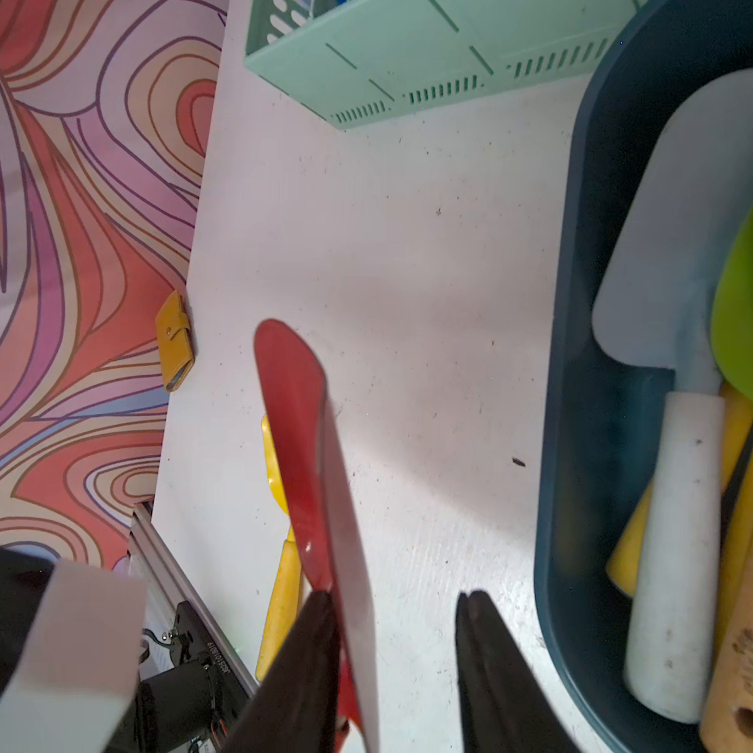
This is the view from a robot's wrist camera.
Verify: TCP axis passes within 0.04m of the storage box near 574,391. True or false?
False
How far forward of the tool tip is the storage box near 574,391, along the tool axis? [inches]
3
